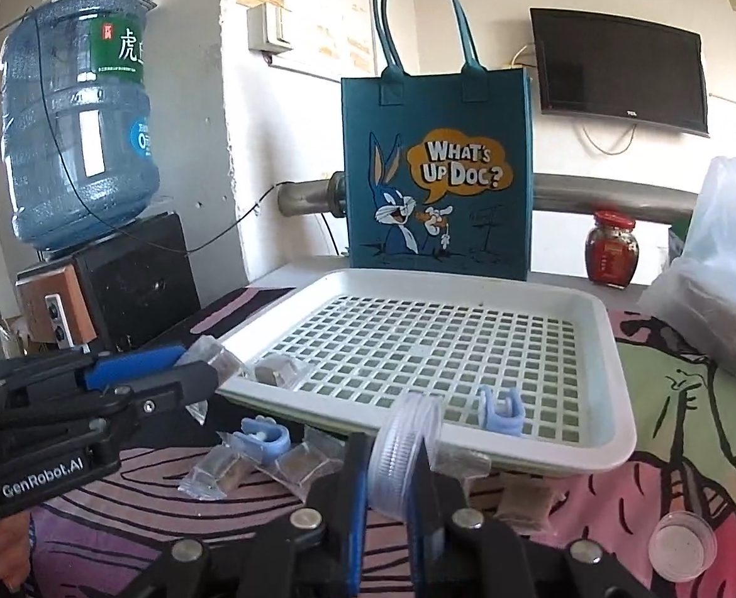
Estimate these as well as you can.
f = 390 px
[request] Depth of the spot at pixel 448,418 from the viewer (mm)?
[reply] 233
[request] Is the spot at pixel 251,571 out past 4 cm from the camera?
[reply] yes
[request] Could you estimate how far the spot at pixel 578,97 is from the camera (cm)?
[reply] 117.8
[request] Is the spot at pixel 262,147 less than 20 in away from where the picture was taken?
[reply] no
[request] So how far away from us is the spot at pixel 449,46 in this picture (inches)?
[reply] 53.3
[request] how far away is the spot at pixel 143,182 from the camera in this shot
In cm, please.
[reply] 48.4
